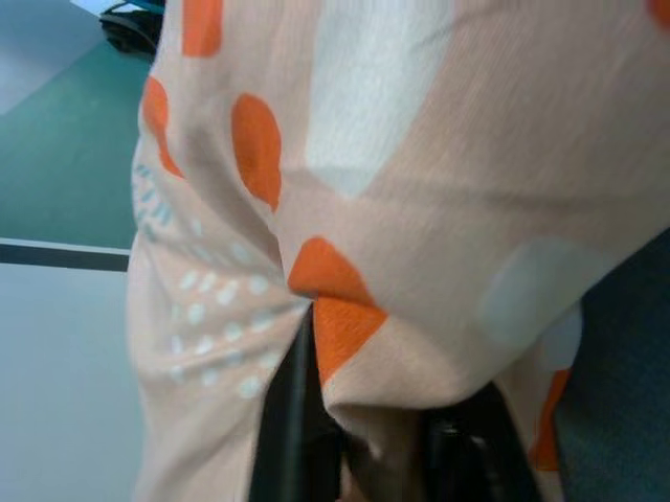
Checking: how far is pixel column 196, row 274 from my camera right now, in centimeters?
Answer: 15.2cm.
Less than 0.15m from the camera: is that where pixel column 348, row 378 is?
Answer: Yep.
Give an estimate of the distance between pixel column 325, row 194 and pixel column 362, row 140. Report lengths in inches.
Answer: 0.4in.
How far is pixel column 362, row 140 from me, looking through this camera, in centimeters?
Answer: 6.0cm.
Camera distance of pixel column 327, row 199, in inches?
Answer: 2.6in.
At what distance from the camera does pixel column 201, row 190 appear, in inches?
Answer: 5.0in.
